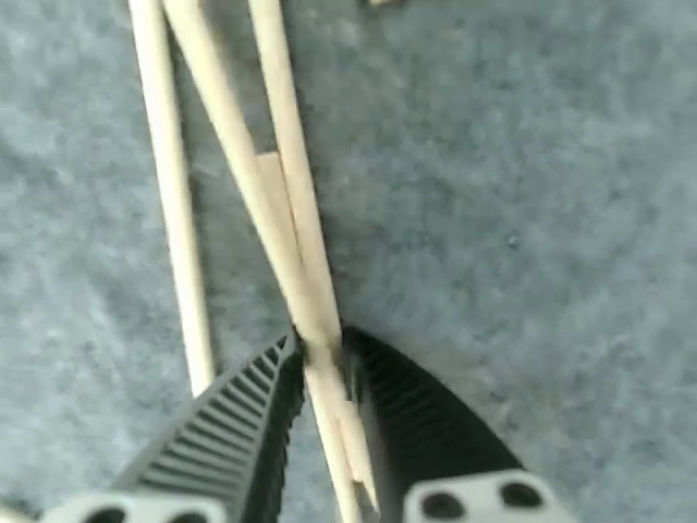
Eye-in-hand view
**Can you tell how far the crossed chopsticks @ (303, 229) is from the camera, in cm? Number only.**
11.0

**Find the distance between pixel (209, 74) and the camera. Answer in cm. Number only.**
9.6

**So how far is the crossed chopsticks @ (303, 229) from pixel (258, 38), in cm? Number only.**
4.0

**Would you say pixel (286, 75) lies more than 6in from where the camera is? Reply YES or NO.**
NO

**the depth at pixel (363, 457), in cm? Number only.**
13.0

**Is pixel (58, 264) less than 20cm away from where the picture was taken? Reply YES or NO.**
YES

